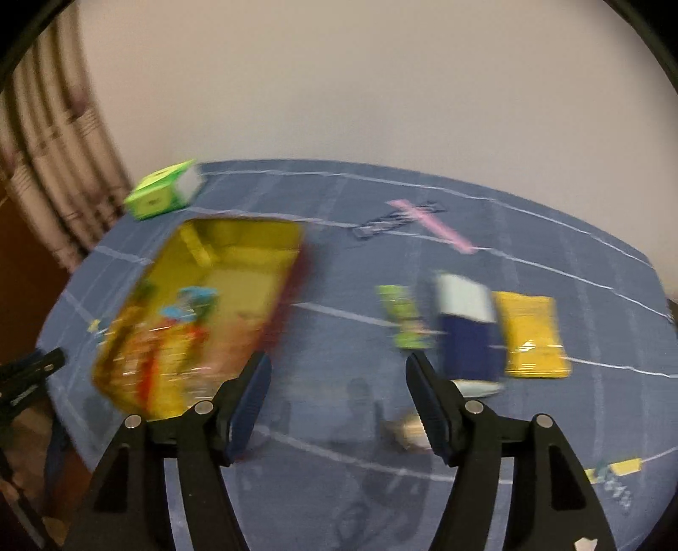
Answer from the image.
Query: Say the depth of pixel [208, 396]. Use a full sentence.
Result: From where the picture was taken, pixel [208, 396] is about 17.3 centimeters away.
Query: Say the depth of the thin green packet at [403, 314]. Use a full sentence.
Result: From where the picture was taken, the thin green packet at [403, 314] is about 22.7 centimeters away.
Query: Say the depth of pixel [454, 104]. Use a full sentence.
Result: From where the picture was taken, pixel [454, 104] is about 29.1 centimeters away.
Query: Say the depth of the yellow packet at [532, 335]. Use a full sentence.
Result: From where the picture was taken, the yellow packet at [532, 335] is about 19.3 centimeters away.
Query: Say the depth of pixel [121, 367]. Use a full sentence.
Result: From where the picture was taken, pixel [121, 367] is about 18.5 centimeters away.
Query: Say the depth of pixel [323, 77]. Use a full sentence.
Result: From where the picture was taken, pixel [323, 77] is about 32.1 centimeters away.
